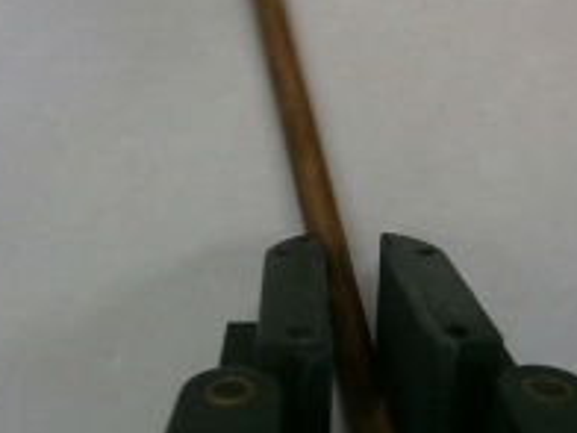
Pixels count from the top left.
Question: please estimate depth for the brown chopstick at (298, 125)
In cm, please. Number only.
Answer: 11.4

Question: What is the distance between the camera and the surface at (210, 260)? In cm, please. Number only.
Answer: 11.0

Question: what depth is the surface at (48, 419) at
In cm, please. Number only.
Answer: 10.5

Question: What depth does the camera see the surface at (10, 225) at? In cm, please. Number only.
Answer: 11.0

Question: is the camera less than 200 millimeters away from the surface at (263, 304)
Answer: yes

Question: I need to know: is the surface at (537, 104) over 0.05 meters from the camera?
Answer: yes

